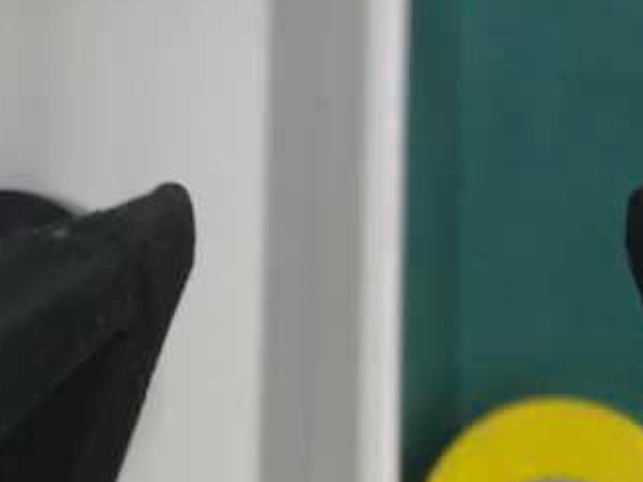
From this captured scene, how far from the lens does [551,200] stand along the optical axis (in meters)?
0.344

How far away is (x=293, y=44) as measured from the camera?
1.166 feet

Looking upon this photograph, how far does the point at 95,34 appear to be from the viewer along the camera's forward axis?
1.192 feet

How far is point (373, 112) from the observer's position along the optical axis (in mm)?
314

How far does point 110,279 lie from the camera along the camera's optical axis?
135 mm

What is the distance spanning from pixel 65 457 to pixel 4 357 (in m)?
0.031

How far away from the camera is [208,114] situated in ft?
1.173

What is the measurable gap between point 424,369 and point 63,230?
21.6cm

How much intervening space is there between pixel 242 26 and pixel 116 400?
230 mm

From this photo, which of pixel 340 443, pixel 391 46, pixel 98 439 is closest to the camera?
pixel 98 439

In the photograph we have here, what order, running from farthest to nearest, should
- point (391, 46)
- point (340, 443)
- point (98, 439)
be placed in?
1. point (340, 443)
2. point (391, 46)
3. point (98, 439)

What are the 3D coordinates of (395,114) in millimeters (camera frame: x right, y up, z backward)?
(18, 32, -310)

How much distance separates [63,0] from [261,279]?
10.0 cm

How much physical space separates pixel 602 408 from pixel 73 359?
0.221 m

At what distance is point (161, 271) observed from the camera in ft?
0.510

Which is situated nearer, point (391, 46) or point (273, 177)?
point (391, 46)

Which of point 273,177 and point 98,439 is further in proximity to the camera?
point 273,177

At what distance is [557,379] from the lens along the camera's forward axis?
34.2 centimetres

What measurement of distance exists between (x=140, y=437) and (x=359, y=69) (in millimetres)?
120

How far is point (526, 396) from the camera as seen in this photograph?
0.343 meters

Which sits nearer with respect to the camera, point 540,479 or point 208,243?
point 540,479

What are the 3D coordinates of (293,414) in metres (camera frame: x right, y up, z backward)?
(-0.008, -0.048, -0.351)

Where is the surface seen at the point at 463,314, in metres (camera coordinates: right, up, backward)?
(0.039, -0.020, -0.346)
